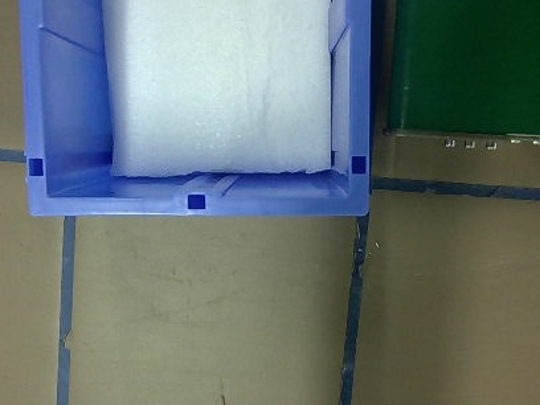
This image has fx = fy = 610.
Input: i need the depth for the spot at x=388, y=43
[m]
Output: Approx. 0.474 metres.
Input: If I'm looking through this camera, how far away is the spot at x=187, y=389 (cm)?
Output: Approx. 51.3 centimetres.
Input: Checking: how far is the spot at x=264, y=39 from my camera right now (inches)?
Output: Approx. 17.7 inches.
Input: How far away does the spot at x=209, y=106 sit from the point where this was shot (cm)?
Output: Approx. 45.4 centimetres.
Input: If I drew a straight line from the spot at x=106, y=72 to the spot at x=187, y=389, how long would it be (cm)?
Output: Approx. 26.7 centimetres.
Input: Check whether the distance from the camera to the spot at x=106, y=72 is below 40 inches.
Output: Yes.
